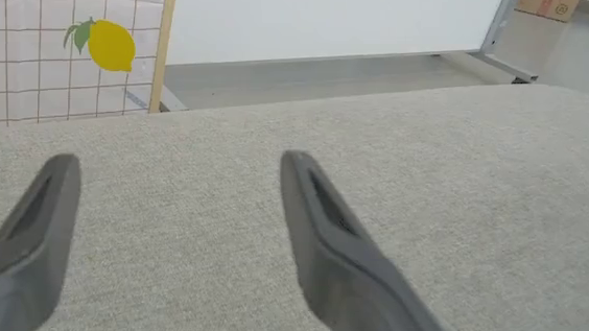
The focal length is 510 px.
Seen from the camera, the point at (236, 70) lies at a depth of 120.8 centimeters.
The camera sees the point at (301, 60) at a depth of 130.5 centimeters.
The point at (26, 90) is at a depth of 72.9 centimeters.
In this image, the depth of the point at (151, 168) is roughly 26.4 centimeters.
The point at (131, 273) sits 19.6 centimeters from the camera.
